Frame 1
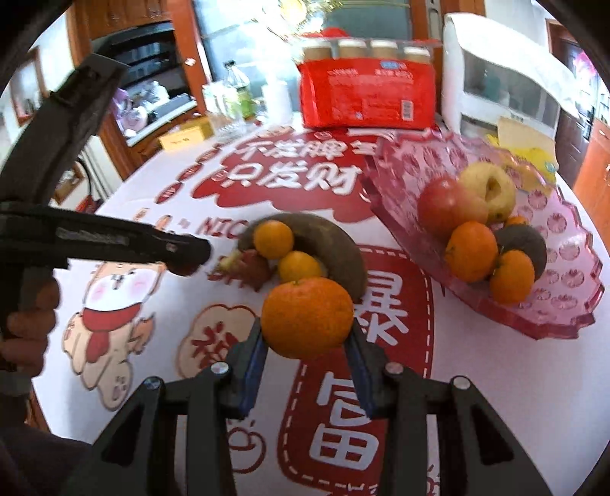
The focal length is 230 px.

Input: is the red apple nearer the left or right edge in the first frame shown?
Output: right
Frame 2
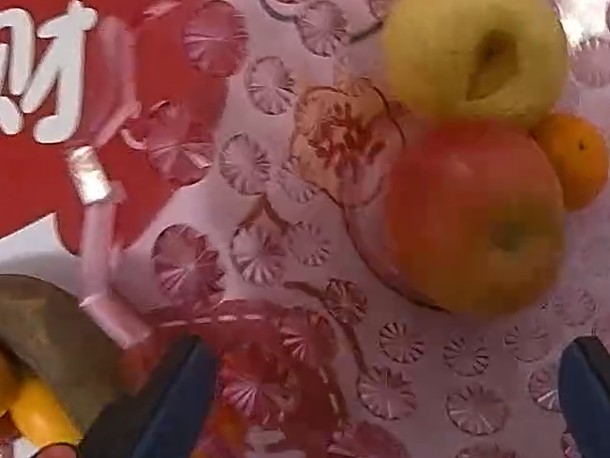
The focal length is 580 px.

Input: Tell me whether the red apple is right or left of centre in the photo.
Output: right
